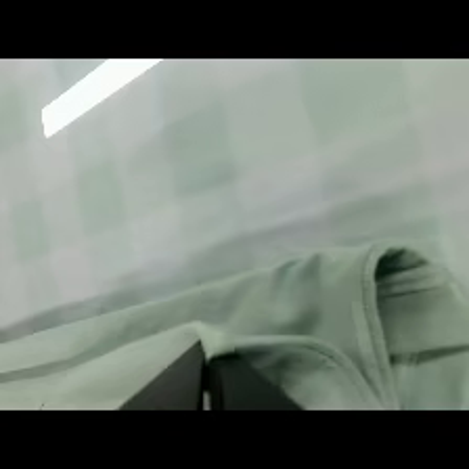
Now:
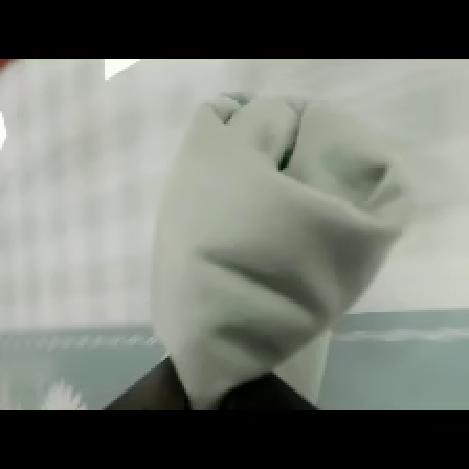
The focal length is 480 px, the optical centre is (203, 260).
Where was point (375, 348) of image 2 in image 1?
out of view
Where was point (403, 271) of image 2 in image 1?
out of view
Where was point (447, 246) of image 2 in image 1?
out of view
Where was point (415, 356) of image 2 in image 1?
out of view
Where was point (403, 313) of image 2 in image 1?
out of view
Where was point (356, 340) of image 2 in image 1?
out of view
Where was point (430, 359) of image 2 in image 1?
out of view
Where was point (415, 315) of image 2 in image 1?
out of view
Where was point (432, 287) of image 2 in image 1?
out of view
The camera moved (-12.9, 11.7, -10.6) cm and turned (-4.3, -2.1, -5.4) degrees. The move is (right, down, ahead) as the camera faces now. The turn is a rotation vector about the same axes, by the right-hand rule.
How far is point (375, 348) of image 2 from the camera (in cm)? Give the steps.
In image 1: out of view, so can't triangulate
Depth by eye ≈ 38.3 cm
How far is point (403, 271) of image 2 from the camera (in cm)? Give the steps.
In image 1: out of view, so can't triangulate
Depth by eye ≈ 36.7 cm
